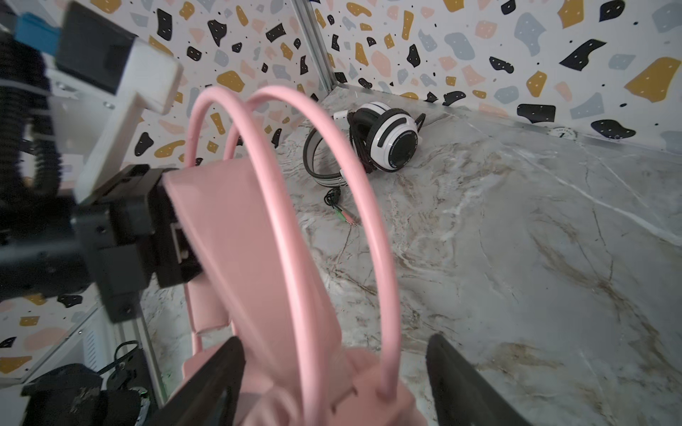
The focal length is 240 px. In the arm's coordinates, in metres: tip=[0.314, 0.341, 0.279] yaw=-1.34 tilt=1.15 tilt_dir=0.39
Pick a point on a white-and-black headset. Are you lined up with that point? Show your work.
White-and-black headset: at (382, 129)
Where the gripper would land if lowered straight down: (333, 347)
Gap right in the image ≈ 0.034 m
Gap up in the image ≈ 0.324 m
Image right, in the arm's axes = (cos(yaw), sin(yaw)) = (cos(-1.34), sin(-1.34)) = (0.229, -0.973)
Image up, in the arm's axes = (-sin(yaw), cos(yaw)) = (0.973, 0.229)
Move = gap right × image right + gap up × image up = 0.034 × (0.229, -0.973) + 0.324 × (0.973, 0.229) = (0.323, 0.041) m
Goal = tip + move = (0.314, 0.341) + (0.323, 0.041) = (0.637, 0.382) m
Length of the move = √(0.323² + 0.041²) = 0.326 m
Lined up (within 0.02 m)? 0.326 ≥ 0.02, so no
